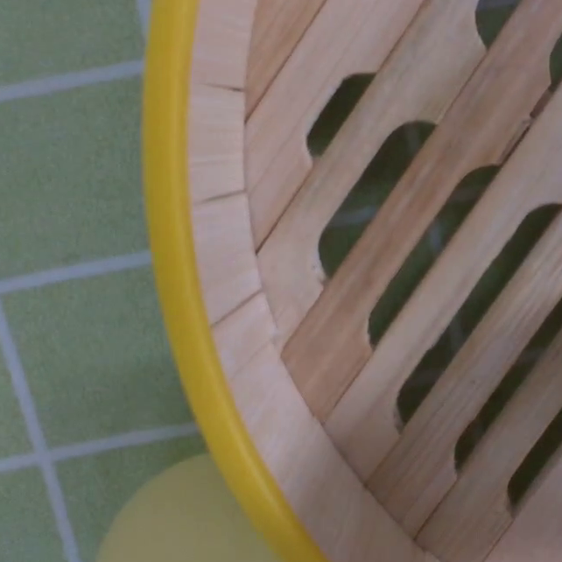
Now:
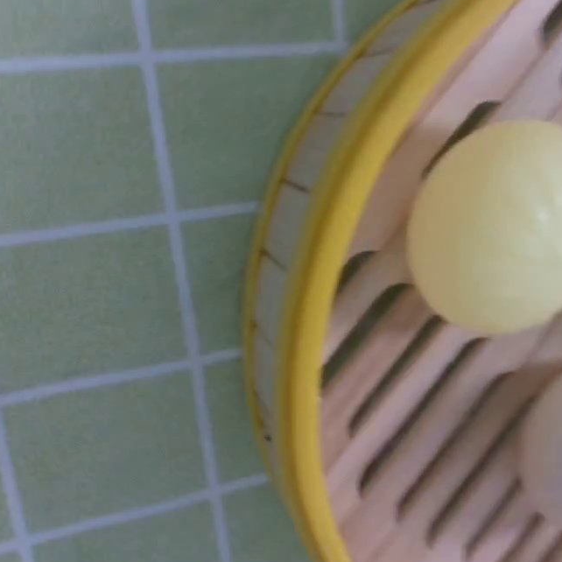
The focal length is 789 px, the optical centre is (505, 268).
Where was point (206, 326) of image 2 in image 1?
hidden
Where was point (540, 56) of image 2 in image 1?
out of view
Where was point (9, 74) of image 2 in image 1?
out of view
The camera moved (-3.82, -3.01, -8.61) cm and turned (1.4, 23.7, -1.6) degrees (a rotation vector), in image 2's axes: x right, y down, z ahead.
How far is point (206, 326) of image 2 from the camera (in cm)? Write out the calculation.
Same point in image 1: hidden, so can't triangulate
Depth ≈ 22.1 cm
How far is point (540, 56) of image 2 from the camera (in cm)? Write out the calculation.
Same point in image 1: out of view, so can't triangulate
Depth ≈ 22.2 cm
